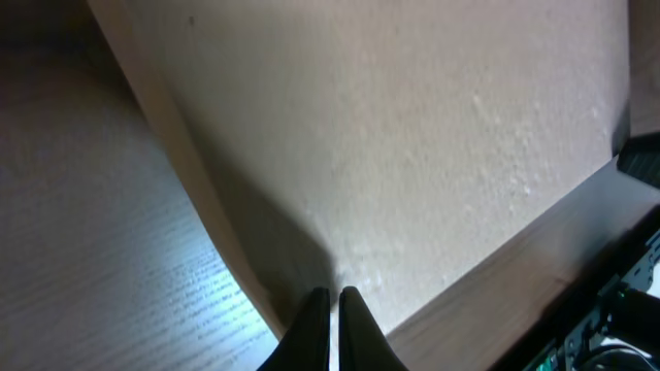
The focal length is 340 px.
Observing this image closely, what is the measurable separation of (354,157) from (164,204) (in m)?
0.118

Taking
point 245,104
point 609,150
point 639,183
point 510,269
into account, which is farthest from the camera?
point 639,183

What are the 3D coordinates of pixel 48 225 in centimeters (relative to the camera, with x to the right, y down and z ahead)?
(-12.7, 1.8, 14.9)

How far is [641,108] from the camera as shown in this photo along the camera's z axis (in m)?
0.405

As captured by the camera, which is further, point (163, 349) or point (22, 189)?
point (163, 349)

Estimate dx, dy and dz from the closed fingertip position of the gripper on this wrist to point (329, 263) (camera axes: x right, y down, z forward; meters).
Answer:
(0.000, -0.011, 0.003)

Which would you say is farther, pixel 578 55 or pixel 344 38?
pixel 578 55

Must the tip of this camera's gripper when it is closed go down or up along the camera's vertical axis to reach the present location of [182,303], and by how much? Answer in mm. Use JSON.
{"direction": "down", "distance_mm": 31}

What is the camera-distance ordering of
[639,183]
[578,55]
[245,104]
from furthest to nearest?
[639,183], [578,55], [245,104]

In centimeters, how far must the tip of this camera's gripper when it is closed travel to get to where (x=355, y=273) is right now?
1.3

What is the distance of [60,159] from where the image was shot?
0.480ft

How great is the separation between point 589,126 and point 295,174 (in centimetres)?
14.4

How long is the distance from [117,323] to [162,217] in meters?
0.059

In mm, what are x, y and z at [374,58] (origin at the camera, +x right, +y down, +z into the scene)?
(12, -37, 98)

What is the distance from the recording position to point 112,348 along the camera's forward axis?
0.171 meters

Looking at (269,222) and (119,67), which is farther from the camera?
(119,67)

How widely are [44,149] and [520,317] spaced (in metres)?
0.424

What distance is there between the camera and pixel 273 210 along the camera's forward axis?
0.090 metres

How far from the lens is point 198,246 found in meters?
0.182

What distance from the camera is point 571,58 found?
5.47 inches

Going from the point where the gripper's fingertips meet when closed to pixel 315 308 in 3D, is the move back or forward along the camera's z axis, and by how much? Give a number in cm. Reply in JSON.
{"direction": "back", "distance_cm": 1.8}

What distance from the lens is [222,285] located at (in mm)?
193

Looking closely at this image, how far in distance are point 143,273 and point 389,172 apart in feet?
0.465

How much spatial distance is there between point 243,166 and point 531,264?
36.2cm

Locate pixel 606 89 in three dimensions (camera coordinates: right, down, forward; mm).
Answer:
(127, -45, 153)

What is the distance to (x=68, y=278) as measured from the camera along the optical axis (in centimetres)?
15.6

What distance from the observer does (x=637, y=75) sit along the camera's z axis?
383 mm
